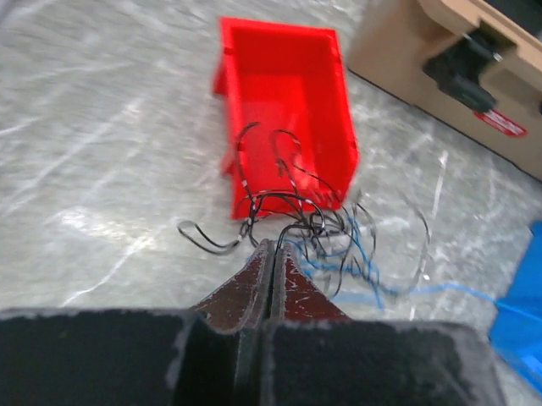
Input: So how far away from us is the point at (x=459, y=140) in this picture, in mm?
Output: 498 mm
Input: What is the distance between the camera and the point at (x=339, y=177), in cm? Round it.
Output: 37 cm
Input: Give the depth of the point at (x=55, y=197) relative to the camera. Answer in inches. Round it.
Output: 13 in
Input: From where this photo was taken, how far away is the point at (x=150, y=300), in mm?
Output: 346 mm
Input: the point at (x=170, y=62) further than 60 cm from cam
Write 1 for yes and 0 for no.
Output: 0
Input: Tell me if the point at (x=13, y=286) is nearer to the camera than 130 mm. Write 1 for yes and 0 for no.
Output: 0
